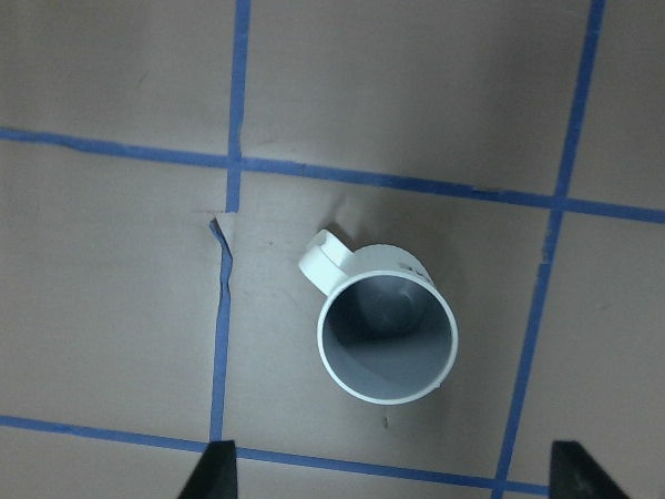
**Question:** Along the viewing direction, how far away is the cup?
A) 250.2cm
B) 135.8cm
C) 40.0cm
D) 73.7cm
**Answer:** C

